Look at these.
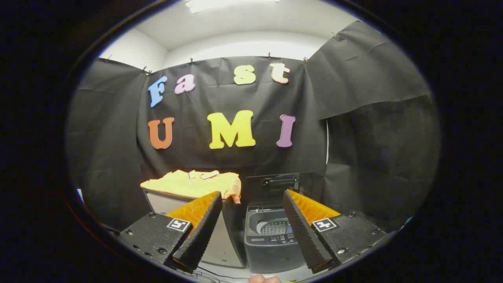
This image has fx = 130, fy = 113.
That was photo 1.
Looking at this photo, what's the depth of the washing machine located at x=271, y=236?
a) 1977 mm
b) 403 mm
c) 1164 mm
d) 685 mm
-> b) 403 mm
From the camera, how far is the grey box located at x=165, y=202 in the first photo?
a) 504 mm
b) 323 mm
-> b) 323 mm
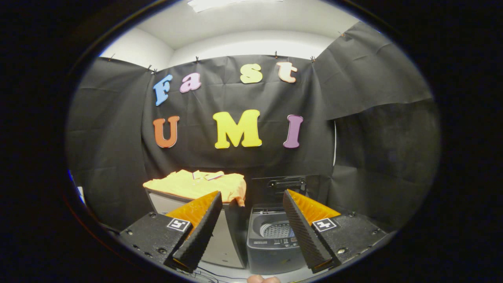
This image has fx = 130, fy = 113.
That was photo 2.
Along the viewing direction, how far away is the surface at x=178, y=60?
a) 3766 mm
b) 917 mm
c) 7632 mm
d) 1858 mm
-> b) 917 mm
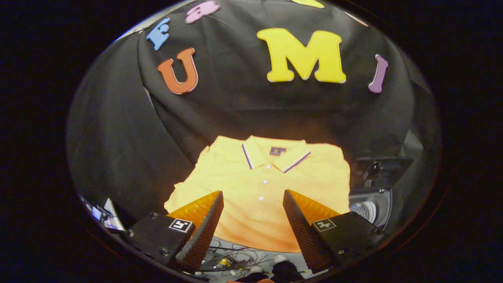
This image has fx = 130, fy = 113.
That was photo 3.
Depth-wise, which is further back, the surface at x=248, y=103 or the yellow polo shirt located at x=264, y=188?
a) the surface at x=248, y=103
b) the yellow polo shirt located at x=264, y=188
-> a) the surface at x=248, y=103
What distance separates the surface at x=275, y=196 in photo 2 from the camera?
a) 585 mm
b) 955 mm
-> a) 585 mm
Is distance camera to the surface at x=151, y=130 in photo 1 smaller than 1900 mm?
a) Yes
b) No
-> a) Yes
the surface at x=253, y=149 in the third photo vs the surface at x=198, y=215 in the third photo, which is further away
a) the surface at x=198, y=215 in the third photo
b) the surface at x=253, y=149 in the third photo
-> b) the surface at x=253, y=149 in the third photo
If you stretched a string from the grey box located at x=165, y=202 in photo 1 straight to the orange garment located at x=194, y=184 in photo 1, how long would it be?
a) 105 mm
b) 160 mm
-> b) 160 mm
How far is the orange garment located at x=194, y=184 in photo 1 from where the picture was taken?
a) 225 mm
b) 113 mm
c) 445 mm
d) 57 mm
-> c) 445 mm
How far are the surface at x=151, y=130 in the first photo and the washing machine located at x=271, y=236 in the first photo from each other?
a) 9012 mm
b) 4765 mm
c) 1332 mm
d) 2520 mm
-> c) 1332 mm
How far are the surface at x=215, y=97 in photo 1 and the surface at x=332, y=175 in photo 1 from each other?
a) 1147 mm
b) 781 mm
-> a) 1147 mm
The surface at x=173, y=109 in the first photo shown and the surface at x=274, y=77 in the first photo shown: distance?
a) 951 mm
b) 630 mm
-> a) 951 mm
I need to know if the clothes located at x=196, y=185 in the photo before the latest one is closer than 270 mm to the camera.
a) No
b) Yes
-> a) No
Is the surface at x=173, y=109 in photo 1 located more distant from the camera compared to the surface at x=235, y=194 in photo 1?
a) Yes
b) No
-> a) Yes
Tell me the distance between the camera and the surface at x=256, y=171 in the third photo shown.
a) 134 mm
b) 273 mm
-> b) 273 mm
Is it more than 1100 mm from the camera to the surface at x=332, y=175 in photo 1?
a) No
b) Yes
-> a) No
